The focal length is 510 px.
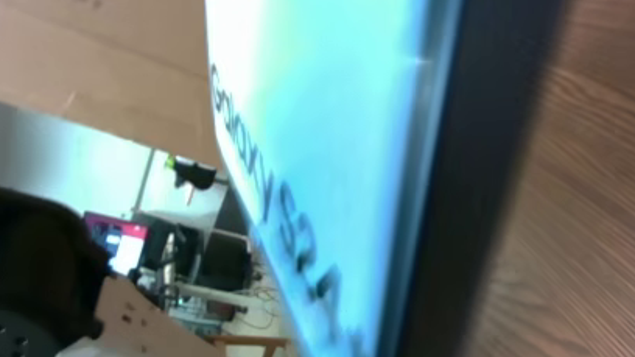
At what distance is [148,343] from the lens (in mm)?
345

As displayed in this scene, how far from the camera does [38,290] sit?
27.7cm

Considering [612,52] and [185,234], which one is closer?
[612,52]

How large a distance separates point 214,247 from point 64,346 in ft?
10.826

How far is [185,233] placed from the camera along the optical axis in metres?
3.518

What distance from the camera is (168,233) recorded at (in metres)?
3.110

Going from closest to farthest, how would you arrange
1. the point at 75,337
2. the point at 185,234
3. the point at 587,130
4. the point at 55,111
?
the point at 75,337 < the point at 587,130 < the point at 55,111 < the point at 185,234

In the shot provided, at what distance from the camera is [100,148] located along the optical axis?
11.219 feet

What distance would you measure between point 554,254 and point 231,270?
3.289 m

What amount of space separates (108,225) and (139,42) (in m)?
2.235

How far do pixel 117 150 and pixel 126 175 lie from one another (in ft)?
0.595

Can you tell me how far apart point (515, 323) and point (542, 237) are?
0.073 m

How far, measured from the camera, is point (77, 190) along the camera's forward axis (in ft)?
11.290

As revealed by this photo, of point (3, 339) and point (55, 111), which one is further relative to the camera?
point (55, 111)

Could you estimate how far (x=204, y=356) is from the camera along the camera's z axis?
38.2 cm

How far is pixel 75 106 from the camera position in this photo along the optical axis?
82.1 cm

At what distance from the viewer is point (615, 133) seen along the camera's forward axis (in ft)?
1.242

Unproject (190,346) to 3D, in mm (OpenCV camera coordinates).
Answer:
(-97, 129, 376)

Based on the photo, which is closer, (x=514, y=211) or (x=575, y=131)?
(x=575, y=131)

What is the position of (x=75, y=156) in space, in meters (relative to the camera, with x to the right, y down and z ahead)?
(-1.631, -0.144, 3.392)

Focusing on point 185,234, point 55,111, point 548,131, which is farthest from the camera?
point 185,234

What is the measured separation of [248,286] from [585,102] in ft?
10.919

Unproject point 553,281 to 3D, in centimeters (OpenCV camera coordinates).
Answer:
(18.2, 8.0, 38.6)
